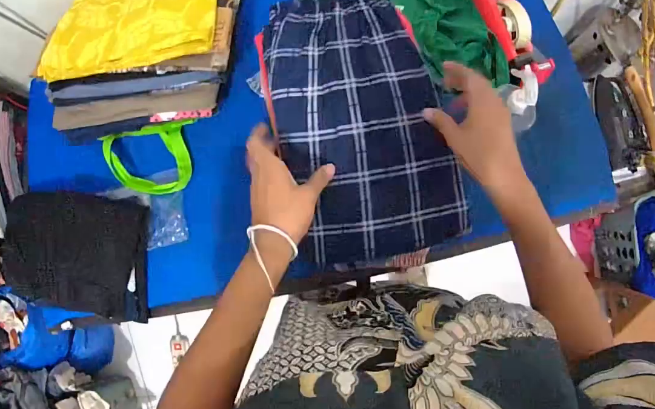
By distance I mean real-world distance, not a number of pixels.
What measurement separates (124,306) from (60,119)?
362 mm

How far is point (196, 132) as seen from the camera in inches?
23.21

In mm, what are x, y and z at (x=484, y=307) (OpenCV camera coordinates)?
(137, 86, 293)

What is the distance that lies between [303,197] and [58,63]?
1.423 ft

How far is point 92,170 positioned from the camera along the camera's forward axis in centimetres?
56.9

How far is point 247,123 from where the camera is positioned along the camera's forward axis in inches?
23.37

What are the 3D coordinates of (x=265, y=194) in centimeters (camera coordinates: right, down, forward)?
(-5.9, -0.9, 34.8)

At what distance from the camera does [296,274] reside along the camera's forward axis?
695 mm

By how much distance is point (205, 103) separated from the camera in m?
0.537

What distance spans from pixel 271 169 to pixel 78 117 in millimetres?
440

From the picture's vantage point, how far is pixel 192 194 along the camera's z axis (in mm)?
580

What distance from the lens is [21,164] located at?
642 millimetres

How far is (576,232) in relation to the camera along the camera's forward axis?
1.196m

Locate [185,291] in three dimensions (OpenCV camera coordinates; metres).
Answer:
(-0.234, 0.144, 0.576)

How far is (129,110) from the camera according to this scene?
0.539m
